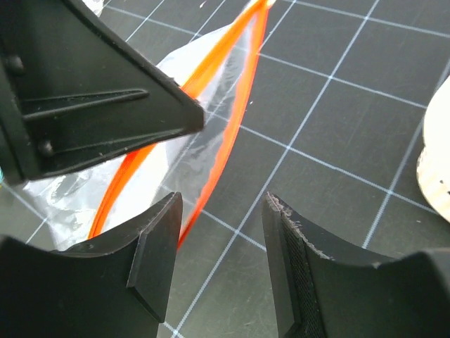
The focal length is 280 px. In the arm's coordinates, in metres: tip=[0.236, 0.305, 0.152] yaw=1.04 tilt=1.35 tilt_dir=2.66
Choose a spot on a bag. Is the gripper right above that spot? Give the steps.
Bag: at (85, 203)
Where the gripper would land: (253, 249)
Gap right in the image ≈ -0.195 m
Gap up in the image ≈ 0.055 m
Image right, in the arm's axes = (cos(yaw), sin(yaw)) = (cos(1.04), sin(1.04)) = (0.506, 0.862)
Image up, in the arm's axes = (-sin(yaw), cos(yaw)) = (-0.862, 0.506)
Move = gap right · image right + gap up · image up = -0.195 · (0.506, 0.862) + 0.055 · (-0.862, 0.506) = (-0.146, -0.140) m
Target = tip + move = (0.236, 0.305) + (-0.146, -0.140) = (0.090, 0.165) m
Length of the move = √((-0.146)² + (-0.140)²) = 0.202 m
Lined up (within 0.02 m)? 0.202 ≥ 0.02, so no
